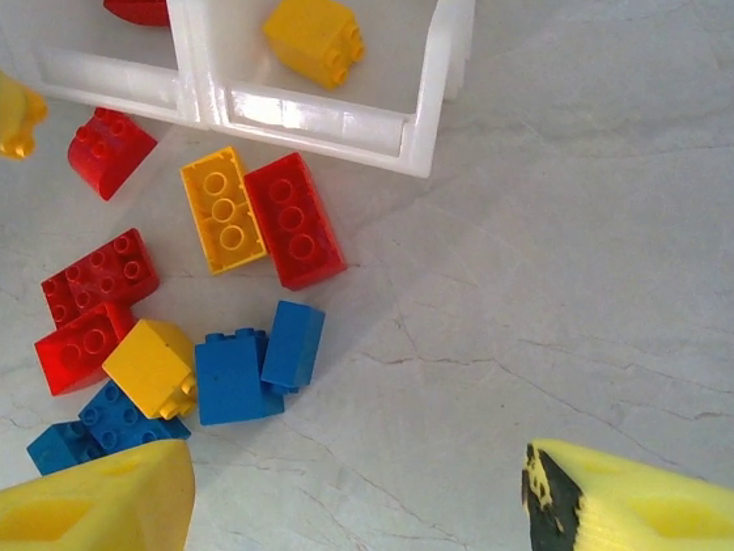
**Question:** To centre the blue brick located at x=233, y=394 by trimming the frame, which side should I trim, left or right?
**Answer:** right

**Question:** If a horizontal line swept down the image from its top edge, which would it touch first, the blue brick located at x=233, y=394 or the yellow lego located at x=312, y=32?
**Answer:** the yellow lego

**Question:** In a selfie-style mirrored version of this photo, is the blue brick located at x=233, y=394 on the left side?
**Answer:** no

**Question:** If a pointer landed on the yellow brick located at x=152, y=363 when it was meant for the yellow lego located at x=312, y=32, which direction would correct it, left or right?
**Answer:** right

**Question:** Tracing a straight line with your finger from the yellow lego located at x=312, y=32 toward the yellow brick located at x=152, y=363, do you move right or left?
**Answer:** left

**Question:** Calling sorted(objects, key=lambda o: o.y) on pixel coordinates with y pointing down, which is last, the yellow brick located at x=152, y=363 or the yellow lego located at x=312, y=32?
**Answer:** the yellow brick

